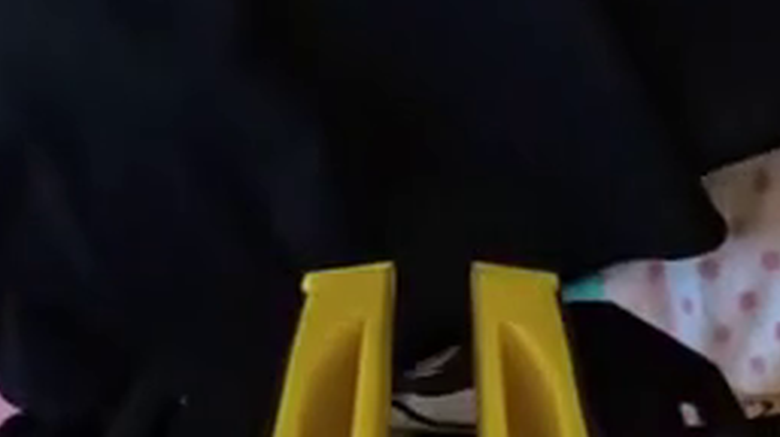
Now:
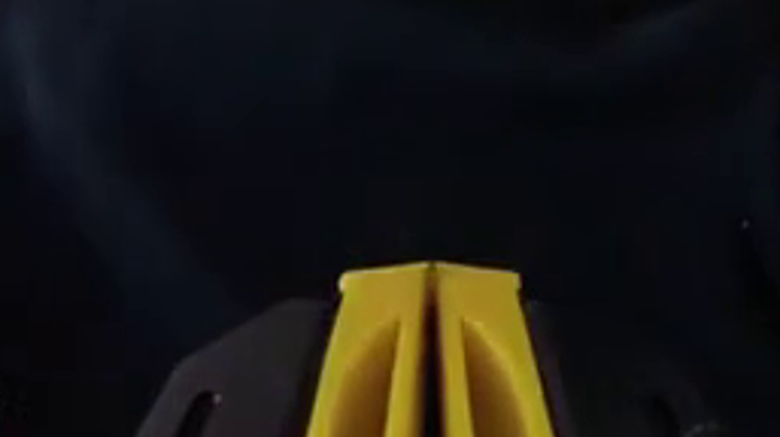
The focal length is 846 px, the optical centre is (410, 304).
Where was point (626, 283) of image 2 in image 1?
out of view
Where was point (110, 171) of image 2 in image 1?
out of view
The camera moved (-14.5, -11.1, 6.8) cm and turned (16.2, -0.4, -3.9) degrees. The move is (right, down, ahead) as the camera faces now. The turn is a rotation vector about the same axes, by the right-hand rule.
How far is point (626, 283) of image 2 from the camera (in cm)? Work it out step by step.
In image 1: out of view, so can't triangulate
Depth ≈ 33.1 cm
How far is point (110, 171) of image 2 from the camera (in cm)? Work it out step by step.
In image 1: out of view, so can't triangulate
Depth ≈ 42.9 cm
